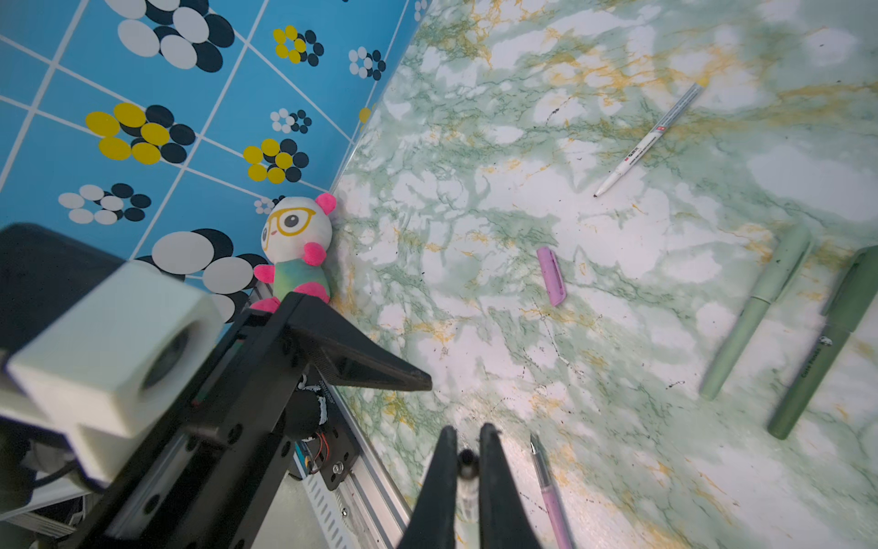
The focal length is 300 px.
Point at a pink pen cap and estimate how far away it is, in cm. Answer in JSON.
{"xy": [556, 288], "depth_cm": 30.3}
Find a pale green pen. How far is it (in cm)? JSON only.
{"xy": [788, 260], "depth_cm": 22.1}
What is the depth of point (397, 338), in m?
0.408
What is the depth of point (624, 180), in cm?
30.0
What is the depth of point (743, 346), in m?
0.227
